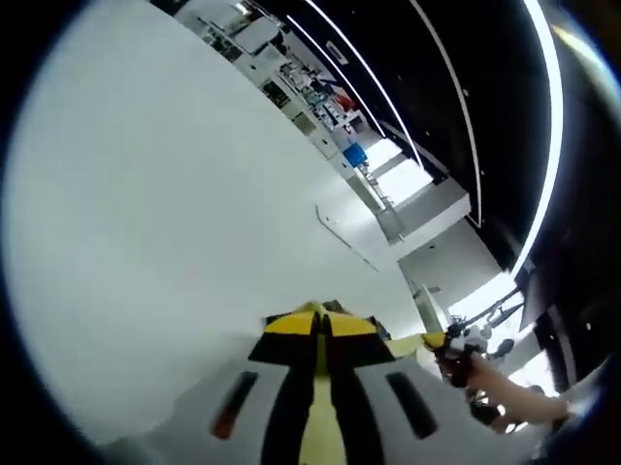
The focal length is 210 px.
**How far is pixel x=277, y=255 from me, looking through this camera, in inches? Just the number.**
9.8

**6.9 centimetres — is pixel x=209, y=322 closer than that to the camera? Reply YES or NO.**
NO

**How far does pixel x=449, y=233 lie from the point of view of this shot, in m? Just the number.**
4.767

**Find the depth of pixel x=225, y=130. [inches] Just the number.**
12.1

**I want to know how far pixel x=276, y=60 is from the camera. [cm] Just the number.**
153.1

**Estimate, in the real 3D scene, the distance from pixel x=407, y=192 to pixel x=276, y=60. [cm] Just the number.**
544.4

